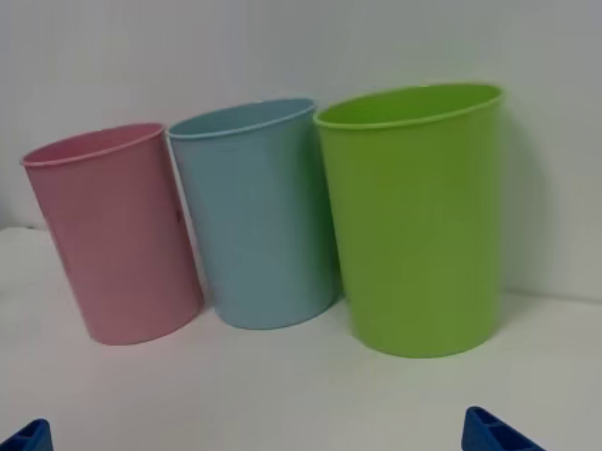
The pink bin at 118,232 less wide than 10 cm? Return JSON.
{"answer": false}
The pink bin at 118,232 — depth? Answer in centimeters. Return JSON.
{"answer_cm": 59.6}
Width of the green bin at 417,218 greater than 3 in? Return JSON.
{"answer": true}
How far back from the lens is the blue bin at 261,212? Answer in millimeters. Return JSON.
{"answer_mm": 540}
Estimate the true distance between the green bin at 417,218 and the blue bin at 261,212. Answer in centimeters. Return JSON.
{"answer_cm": 15.7}
